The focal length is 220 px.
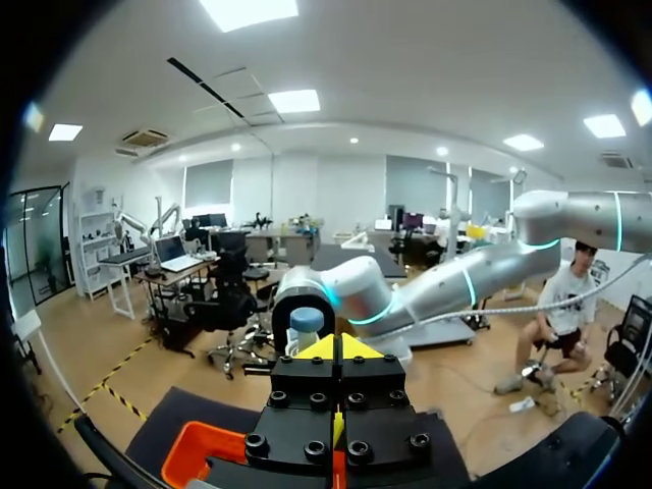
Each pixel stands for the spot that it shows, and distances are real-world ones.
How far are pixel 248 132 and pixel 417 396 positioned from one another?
4.016 metres

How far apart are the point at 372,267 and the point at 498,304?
10.734ft

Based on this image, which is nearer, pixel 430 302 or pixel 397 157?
pixel 430 302

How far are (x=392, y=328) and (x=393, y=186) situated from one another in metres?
4.926

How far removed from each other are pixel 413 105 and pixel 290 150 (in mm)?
2977

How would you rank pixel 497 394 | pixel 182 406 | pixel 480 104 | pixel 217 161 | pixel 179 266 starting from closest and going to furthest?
pixel 182 406, pixel 497 394, pixel 179 266, pixel 480 104, pixel 217 161

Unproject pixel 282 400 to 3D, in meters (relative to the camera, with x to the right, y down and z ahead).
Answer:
(-0.020, 0.056, 0.067)

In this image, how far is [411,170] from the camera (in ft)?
15.501

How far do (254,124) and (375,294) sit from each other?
364.0 centimetres

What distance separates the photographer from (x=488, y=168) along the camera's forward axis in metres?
4.255

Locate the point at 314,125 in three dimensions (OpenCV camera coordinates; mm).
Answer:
(-346, -2021, 2942)

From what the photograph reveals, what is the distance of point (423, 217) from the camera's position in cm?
477.1

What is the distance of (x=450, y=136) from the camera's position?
9.552ft

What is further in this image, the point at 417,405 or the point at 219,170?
the point at 219,170

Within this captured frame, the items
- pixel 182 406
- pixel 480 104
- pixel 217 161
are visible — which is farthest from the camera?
pixel 217 161

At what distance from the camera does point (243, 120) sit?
2.680m

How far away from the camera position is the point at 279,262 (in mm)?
3455

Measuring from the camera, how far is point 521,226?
0.309 m

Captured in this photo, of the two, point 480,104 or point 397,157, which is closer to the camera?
point 480,104

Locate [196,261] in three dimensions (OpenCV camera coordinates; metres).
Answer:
(-1.274, 0.058, 1.669)

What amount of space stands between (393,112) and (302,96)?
4.301ft

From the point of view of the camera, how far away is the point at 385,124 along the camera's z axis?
2.926m

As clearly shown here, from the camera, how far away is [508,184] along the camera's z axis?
462.4 cm
